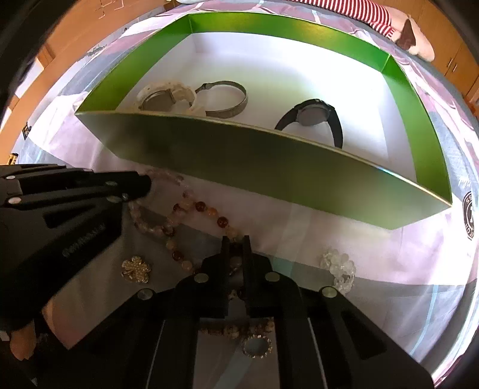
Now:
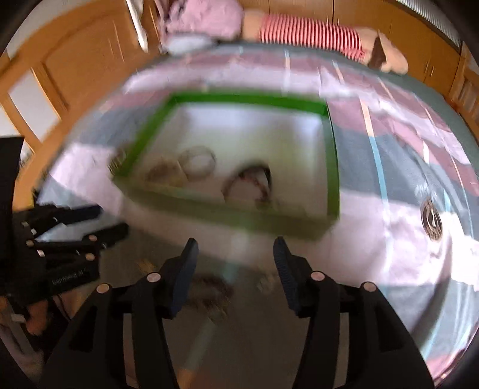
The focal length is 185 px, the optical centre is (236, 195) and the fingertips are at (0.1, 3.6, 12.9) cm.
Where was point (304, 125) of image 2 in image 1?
[362, 80]
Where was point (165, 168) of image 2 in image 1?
[170, 97]
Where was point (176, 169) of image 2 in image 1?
[188, 99]
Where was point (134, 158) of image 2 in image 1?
[123, 89]
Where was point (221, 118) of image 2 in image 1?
[252, 55]
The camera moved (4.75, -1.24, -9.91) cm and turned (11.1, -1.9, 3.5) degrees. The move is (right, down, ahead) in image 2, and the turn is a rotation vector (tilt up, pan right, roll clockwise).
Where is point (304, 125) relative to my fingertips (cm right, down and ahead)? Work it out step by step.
Same point in image 1: (362, 80)
Lens distortion: too large to triangulate
Depth ≈ 28.9 cm
Right of the camera ≈ 11.9 cm
Down from the camera ≈ -12.1 cm
From the fingertips = (right, down, depth) - fingertips = (11.9, -12.1, 28.9) - (0.1, 3.6, 12.9) = (11.8, -15.7, 16.0) cm
Would the fingertips close on that exact spot? no
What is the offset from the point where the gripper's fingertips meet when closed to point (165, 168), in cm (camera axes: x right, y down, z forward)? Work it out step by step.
Same point in image 1: (170, 97)
Lens distortion: too large to triangulate
Depth ≈ 25.6 cm
Right of the camera ≈ -10.4 cm
Down from the camera ≈ -3.9 cm
From the fingertips = (right, down, depth) - fingertips = (-10.4, -3.9, 25.6) - (0.1, 3.6, 12.9) = (-10.5, -7.5, 12.7) cm
Would the fingertips close on that exact spot? no
